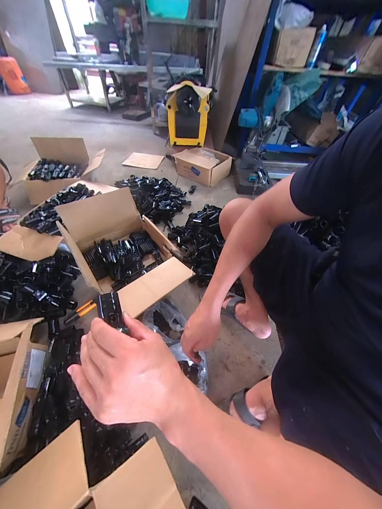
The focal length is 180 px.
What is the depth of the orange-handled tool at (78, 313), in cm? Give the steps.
Opposite edges: (63, 323), (96, 301)
Physical size across the line of sight ≈ 15.2 cm
Apparent size = √((96 - 63)² + (323 - 301)²) = 40 px
Distance from the camera = focal length · physical size / apparent size = 180 · 15.2 / 40 = 68.4 cm
